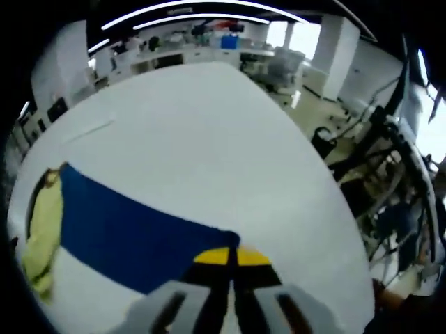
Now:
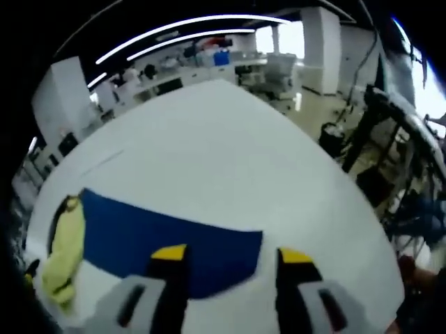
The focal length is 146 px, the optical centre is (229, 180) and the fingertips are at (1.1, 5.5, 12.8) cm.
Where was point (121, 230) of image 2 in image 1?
[97, 217]
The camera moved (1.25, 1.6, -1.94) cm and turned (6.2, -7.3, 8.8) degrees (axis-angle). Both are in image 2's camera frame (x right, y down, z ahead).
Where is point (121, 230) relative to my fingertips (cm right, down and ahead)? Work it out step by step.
Same point in image 1: (97, 217)
Lens distortion: too large to triangulate
Estimated depth: about 17.7 cm
Right of the camera: about -17.4 cm
Down from the camera: about 8.1 cm
Offset = (right, down, depth) - fingertips = (-17.4, 8.1, 17.7) - (1.1, 5.5, 12.8) = (-18.5, 2.6, 4.9) cm
If I closed now, would that point be between the fingertips? no
